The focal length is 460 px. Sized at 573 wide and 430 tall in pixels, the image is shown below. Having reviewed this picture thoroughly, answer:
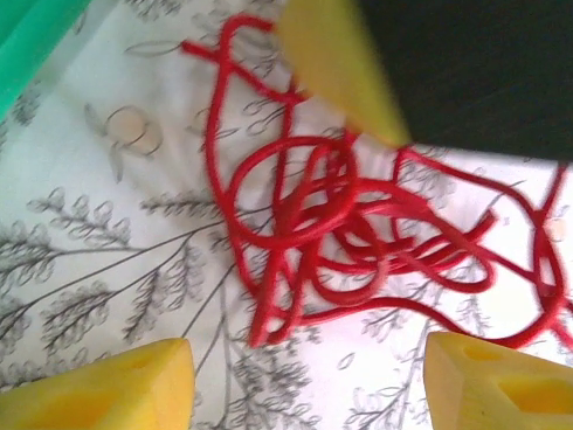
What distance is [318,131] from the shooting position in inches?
5.17

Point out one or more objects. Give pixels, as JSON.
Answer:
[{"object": "red cable", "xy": [356, 228]}]

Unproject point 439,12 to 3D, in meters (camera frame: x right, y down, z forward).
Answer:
(0.021, -0.027, 0.060)

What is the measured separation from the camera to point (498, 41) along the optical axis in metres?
0.06

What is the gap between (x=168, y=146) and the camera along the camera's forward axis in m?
0.12

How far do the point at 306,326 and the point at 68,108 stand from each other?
8.2cm

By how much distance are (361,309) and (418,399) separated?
0.03 metres

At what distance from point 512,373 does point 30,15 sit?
9.8 centimetres

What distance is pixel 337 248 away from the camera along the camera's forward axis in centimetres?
13.0

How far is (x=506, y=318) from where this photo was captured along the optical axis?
15.2 centimetres

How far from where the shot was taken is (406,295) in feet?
0.45

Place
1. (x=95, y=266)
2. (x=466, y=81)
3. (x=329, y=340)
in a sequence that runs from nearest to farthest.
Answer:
(x=466, y=81), (x=95, y=266), (x=329, y=340)

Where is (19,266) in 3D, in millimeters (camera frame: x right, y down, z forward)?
(-58, 11, 101)

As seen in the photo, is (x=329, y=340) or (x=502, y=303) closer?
(x=329, y=340)

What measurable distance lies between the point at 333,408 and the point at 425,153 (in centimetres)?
8.1

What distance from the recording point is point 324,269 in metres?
0.13

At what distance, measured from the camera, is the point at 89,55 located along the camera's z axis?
110mm

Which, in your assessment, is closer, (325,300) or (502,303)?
(325,300)
